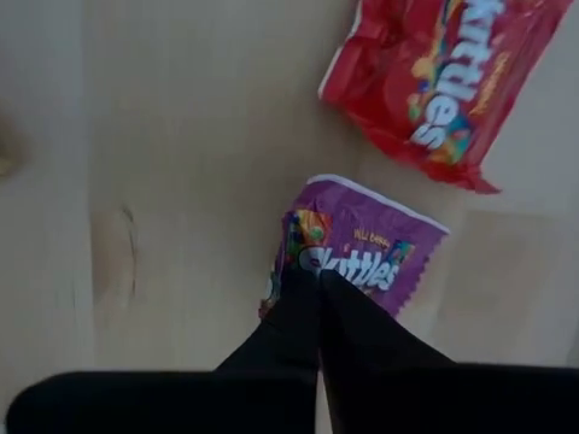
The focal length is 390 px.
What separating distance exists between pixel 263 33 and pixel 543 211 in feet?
0.423

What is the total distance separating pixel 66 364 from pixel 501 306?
18.1cm

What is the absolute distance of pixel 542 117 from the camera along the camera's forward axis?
0.481 ft

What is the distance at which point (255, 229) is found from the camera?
0.141 m

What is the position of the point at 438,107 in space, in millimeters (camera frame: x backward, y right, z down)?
(-125, 47, -34)

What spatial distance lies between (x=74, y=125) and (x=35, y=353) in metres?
0.089

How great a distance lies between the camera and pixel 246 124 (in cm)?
12.8

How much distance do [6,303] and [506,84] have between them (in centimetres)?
18.6

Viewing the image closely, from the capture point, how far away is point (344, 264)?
0.115 meters

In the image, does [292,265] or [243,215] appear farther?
[243,215]

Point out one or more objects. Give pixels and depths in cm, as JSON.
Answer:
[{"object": "red packet", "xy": [446, 72], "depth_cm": 12.2}, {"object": "purple packet", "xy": [362, 256], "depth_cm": 11.9}]

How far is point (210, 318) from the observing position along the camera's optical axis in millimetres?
150

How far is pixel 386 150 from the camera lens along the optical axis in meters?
0.127

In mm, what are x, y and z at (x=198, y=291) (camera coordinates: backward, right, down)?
(-145, -34, 28)

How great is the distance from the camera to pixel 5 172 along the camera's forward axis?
0.385 feet

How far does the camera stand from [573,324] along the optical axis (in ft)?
0.609

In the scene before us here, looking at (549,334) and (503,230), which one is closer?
(503,230)

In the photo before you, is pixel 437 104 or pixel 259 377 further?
pixel 437 104
